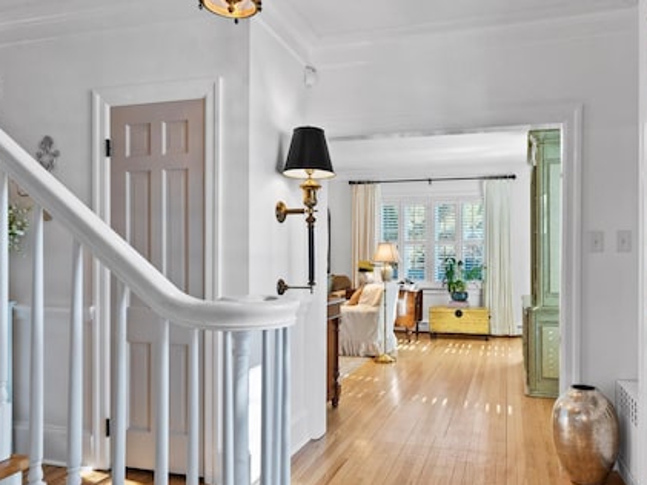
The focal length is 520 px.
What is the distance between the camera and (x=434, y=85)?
3053 millimetres

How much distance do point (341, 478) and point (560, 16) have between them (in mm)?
2760

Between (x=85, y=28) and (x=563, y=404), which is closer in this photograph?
(x=563, y=404)

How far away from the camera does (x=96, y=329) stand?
2803 millimetres

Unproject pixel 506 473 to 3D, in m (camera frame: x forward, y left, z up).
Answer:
(2.61, -0.96, -1.22)

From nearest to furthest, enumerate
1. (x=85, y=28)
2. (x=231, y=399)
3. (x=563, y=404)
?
1. (x=231, y=399)
2. (x=563, y=404)
3. (x=85, y=28)

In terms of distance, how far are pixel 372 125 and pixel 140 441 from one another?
7.25ft

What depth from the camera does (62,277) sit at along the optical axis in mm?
2991

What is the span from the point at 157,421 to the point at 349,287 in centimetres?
641

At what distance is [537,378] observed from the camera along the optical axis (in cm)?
406

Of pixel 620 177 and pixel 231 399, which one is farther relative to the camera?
pixel 620 177

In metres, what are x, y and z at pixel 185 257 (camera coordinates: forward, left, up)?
(2.75, 0.70, -0.08)

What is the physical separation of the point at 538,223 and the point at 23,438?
154 inches

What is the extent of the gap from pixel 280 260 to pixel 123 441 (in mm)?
1854

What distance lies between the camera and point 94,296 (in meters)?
2.86

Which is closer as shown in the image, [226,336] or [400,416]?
[226,336]

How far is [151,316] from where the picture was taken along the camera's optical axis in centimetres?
273

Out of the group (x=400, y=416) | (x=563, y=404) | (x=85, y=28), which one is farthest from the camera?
(x=400, y=416)

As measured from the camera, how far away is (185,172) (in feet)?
9.05

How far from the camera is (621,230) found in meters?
2.68

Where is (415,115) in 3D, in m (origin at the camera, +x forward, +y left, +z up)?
(3.08, -0.56, 0.76)

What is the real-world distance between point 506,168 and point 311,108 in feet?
15.4

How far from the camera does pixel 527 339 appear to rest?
4177 millimetres
